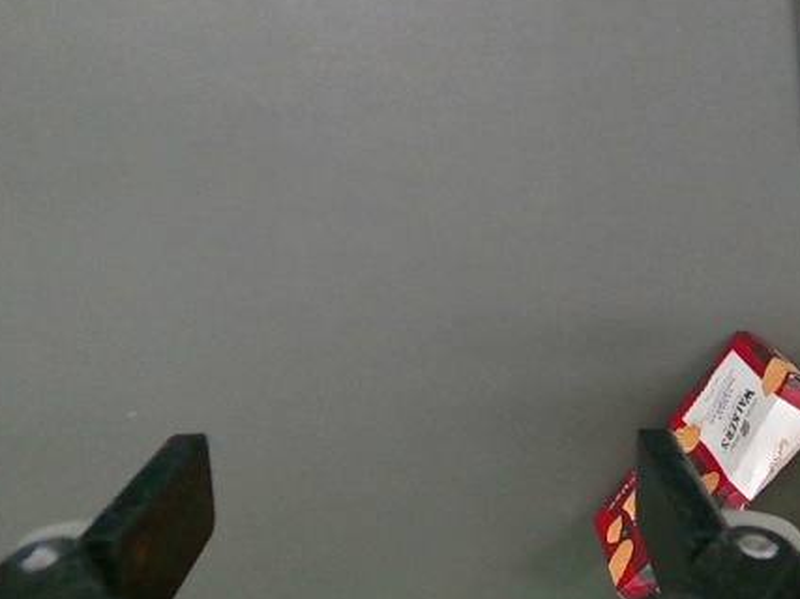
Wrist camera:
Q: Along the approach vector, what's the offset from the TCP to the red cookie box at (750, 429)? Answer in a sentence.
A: In the pointing direction, the distance still to close between the jaws and the red cookie box at (750, 429) is 335 mm.
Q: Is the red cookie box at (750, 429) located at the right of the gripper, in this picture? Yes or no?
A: Yes
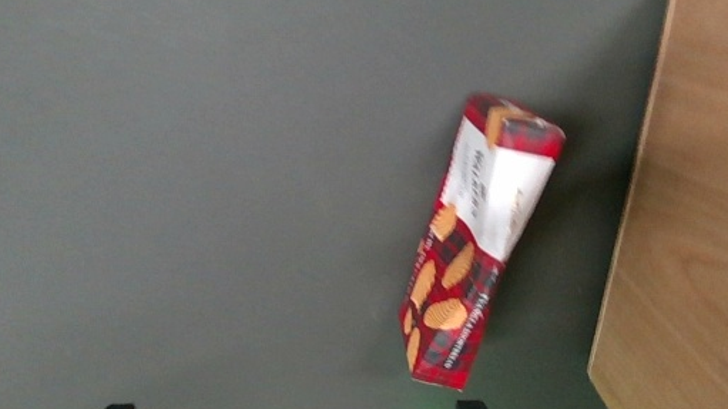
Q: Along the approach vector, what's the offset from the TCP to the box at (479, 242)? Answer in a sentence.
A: In the pointing direction, the distance still to close between the jaws and the box is 225 mm.
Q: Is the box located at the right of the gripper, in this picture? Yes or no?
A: Yes
